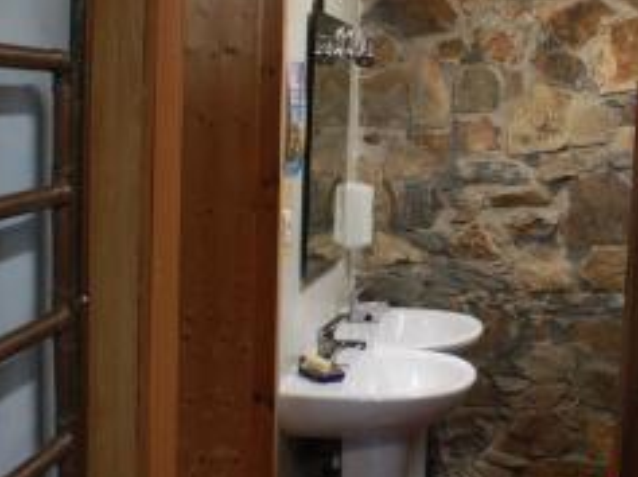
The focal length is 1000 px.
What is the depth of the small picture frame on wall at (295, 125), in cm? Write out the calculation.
Opposite edges: (298, 61), (295, 176)
True span ≈ 29.3 cm
Span in pixels = √((298 - 295)² + (176 - 61)²) = 115 px
Depth = focal length × true span / span in pixels = 1000 × 29.3 / 115 = 254.8 cm
